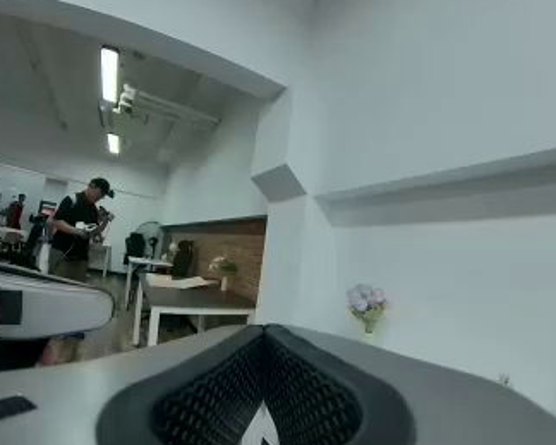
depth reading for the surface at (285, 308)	1.38 m
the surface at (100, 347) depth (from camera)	2.28 m
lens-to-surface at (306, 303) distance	1.33 m
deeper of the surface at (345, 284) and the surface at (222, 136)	The surface at (222, 136)
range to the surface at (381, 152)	1.04 m
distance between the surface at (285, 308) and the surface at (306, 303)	0.13 m
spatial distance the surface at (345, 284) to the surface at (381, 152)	0.67 m
